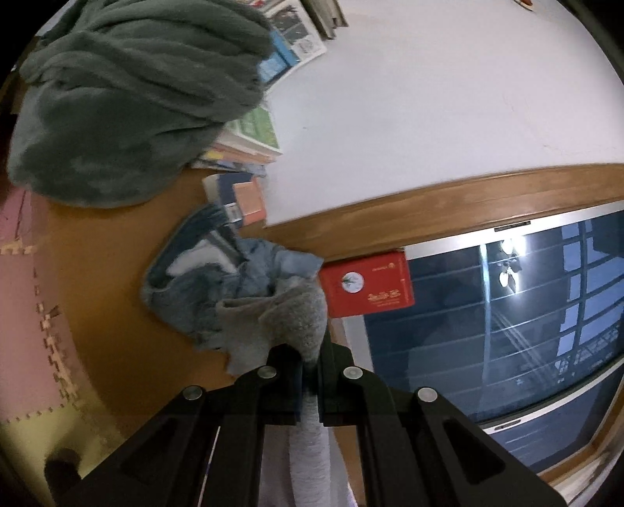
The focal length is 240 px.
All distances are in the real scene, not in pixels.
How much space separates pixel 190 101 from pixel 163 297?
207mm

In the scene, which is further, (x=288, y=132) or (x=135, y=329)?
(x=288, y=132)

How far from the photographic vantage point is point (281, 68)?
1.373 feet

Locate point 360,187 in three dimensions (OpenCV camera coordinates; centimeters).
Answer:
(9.3, -14.3, 42.8)

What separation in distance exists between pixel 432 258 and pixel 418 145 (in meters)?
0.260

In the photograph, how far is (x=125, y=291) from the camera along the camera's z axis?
20.6cm

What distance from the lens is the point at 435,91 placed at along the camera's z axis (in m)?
0.340

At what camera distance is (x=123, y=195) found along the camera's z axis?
0.637 ft

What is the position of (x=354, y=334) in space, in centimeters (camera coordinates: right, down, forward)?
(11.5, 18.7, 60.3)

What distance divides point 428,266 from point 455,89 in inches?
16.09

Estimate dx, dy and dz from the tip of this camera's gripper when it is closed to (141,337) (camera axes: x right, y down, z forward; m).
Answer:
(-0.189, 0.049, 0.081)

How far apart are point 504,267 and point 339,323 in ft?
1.493

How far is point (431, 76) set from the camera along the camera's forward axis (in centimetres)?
33.4

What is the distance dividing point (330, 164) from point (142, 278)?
380mm

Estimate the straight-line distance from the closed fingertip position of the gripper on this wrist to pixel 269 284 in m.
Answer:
0.282

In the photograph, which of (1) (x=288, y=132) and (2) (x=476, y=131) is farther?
(1) (x=288, y=132)

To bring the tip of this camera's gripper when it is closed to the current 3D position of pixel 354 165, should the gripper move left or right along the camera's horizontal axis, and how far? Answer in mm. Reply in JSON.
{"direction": "right", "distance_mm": 84}

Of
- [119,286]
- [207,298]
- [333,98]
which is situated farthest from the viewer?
[333,98]

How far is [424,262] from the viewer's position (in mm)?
517

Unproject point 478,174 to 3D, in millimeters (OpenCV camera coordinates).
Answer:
(310, -164, 341)

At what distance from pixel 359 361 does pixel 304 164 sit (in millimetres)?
515

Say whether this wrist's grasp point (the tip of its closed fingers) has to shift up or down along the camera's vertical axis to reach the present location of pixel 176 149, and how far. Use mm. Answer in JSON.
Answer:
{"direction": "up", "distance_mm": 156}

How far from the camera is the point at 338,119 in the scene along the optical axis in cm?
41.7

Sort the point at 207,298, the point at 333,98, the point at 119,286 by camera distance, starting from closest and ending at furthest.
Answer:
the point at 119,286 < the point at 207,298 < the point at 333,98

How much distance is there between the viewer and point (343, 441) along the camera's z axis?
0.532 metres

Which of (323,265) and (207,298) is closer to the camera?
(207,298)

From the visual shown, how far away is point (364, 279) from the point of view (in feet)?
1.610
